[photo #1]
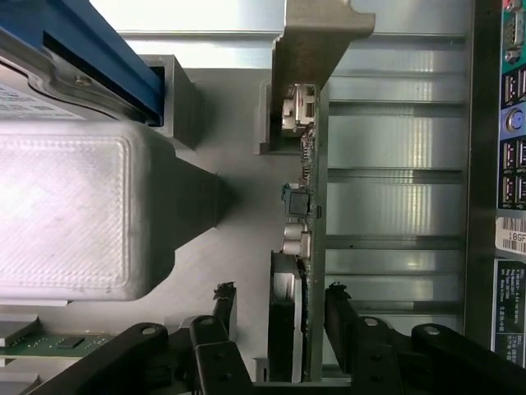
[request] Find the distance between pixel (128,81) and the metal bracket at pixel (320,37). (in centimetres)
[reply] Roughly 7.7 centimeters
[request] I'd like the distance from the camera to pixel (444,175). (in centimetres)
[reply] Roughly 19.1 centimeters
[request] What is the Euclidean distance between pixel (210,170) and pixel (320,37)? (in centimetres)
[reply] Roughly 12.7 centimeters
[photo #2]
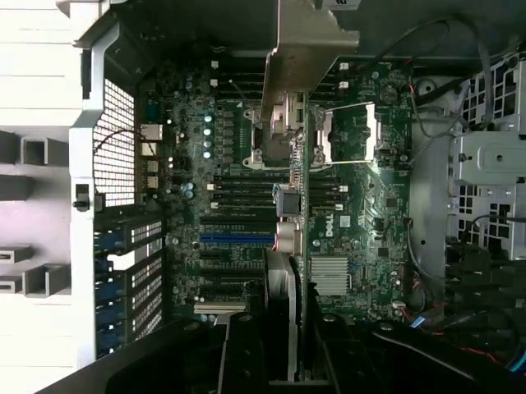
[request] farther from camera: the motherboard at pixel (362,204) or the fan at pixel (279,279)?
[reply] The motherboard
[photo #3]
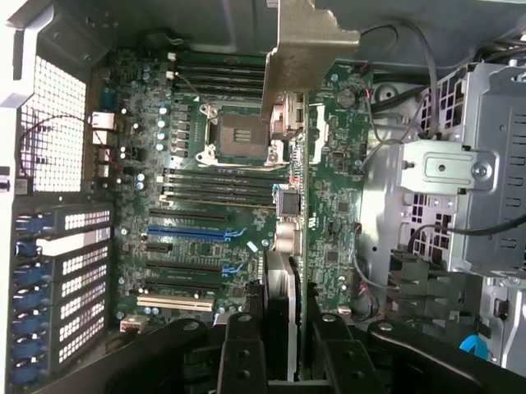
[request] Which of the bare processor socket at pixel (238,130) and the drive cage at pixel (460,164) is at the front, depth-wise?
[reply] The drive cage
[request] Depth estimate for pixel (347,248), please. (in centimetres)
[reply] Roughly 37.8 centimeters
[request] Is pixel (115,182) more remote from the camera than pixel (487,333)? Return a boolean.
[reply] True
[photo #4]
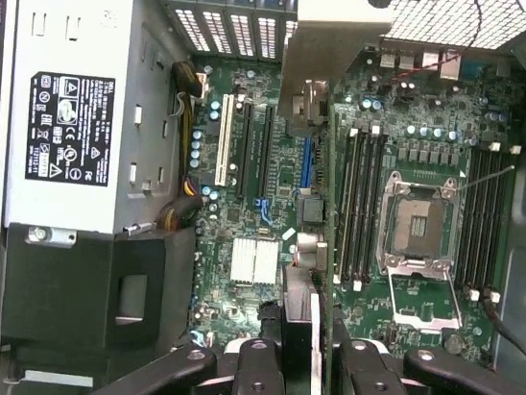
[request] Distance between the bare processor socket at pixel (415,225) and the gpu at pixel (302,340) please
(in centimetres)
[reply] Roughly 28.9 centimeters
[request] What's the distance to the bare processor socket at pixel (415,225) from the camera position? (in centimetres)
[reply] Roughly 36.8 centimeters
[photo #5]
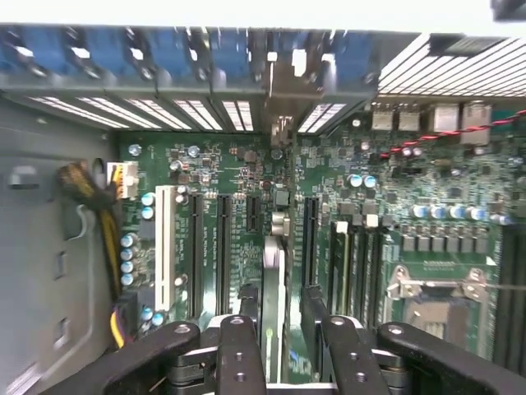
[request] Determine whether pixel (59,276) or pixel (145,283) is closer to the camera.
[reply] Pixel (59,276)
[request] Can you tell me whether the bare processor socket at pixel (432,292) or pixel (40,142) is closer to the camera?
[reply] Pixel (40,142)
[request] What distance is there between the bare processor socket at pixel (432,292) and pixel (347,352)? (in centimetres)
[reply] Roughly 18.2 centimeters
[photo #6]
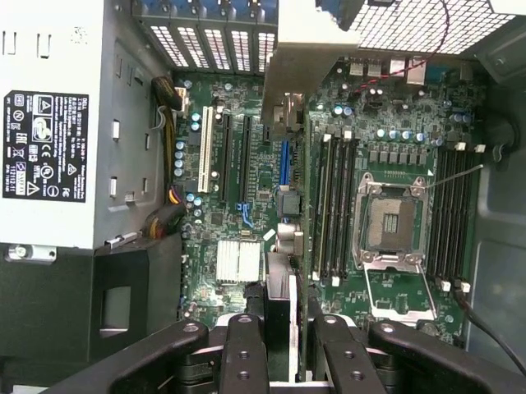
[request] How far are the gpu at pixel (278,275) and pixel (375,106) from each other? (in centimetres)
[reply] Roughly 25.7 centimeters
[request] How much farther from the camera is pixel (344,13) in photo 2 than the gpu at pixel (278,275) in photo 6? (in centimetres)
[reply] 14.6 centimeters
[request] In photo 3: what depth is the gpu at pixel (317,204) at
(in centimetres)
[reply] Roughly 37.7 centimeters
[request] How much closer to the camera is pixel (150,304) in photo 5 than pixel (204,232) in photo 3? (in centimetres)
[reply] 14.3 centimeters
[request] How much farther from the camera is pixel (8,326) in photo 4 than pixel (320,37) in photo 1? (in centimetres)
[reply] 16.4 centimeters
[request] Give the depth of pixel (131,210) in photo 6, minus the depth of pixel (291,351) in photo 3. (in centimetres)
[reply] 13.7 centimeters
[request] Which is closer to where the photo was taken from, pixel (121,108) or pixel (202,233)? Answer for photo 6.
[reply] Pixel (121,108)
